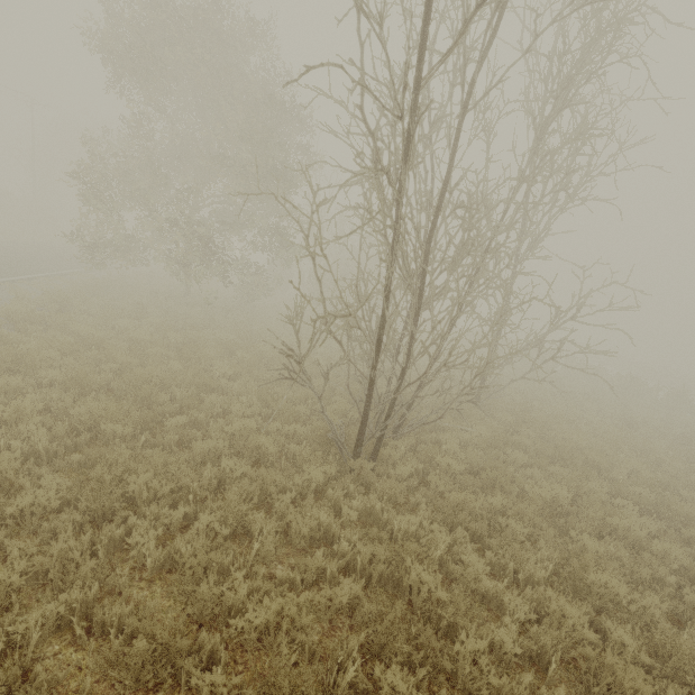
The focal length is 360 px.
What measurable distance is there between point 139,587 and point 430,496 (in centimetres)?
448

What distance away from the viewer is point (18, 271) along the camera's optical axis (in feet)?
53.5

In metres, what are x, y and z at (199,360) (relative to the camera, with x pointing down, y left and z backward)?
(0.41, 4.39, -10.61)

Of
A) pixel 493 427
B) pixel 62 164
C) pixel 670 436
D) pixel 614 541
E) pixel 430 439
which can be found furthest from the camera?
pixel 62 164

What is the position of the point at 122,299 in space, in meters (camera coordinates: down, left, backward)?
(-2.11, 9.89, -15.80)

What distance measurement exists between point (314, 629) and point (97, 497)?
3303 millimetres

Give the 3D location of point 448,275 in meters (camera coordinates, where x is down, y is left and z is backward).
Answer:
(-1.35, -1.91, -6.82)

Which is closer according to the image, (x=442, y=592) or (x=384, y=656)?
(x=384, y=656)

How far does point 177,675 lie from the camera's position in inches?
129

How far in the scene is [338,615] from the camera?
4287 mm

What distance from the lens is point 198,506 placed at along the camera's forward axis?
5.06 m

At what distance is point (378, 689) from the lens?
3.49 meters

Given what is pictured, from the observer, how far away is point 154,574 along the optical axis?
13.9 ft

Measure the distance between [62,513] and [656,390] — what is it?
32594 mm

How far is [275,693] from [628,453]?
44.4 feet

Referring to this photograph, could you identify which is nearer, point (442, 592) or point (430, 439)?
point (442, 592)

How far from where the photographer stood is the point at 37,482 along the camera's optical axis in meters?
4.84

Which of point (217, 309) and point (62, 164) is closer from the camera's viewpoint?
point (217, 309)

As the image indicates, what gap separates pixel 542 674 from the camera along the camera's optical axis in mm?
4191

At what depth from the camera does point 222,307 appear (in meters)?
18.4

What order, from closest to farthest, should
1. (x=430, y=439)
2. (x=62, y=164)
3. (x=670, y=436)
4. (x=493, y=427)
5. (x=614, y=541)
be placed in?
(x=614, y=541) → (x=430, y=439) → (x=493, y=427) → (x=670, y=436) → (x=62, y=164)
